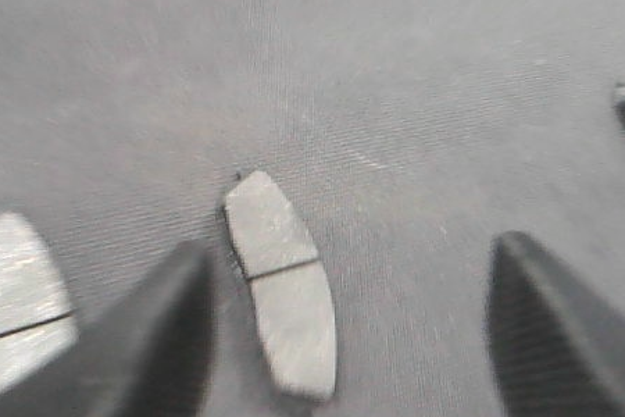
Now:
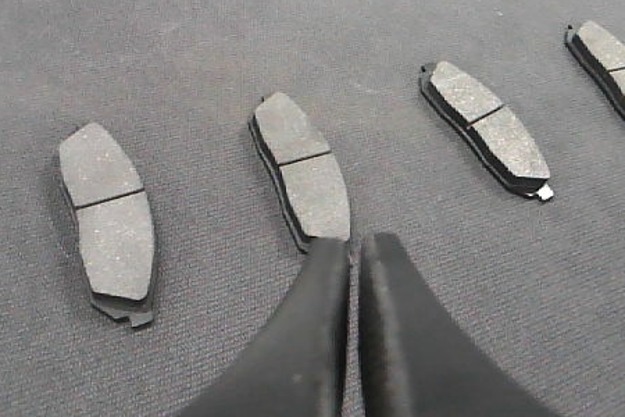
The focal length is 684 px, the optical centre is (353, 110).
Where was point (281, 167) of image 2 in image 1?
[253, 282]
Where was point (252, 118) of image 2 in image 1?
[221, 207]
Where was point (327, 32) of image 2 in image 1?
[327, 80]
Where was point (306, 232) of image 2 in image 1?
[278, 380]
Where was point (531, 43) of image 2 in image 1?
[575, 104]
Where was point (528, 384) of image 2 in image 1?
out of view
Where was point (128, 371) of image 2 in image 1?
out of view
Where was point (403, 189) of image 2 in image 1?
[408, 310]
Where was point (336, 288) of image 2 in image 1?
on the gripper
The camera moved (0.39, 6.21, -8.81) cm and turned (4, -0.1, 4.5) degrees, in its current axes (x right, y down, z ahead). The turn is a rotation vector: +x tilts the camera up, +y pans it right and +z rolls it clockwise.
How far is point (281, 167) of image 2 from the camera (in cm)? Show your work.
In image 1: (253, 282)
Lens distortion: small
Without the rotation = (253, 282) rotated by (-4, 0.1, -4.5) degrees = (268, 341)
Parallax in y = 341 - 167 = 174 px
Pixels from centre = 341 - 110 = 231 px
Depth = (focal length * move down - pixels from centre * move ahead) / parallax = (684 * 6.21 - 231 * (-8.81)) / 174 = (4247.64 - (-2035.11)) / 174 = 6282.75 / 174 = 36.1 cm
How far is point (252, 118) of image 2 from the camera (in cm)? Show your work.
In image 1: (221, 207)
Lens distortion: small
Without the rotation = (221, 207) rotated by (-4, 0.1, -4.5) degrees = (231, 266)
Parallax in y = 266 - 118 = 148 px
Pixels from centre = 266 - 110 = 156 px
Depth = (focal length * move down - pixels from centre * move ahead) / parallax = (684 * 6.21 - 156 * (-8.81)) / 148 = (4247.64 - (-1374.36)) / 148 = 5622 / 148 = 38.0 cm
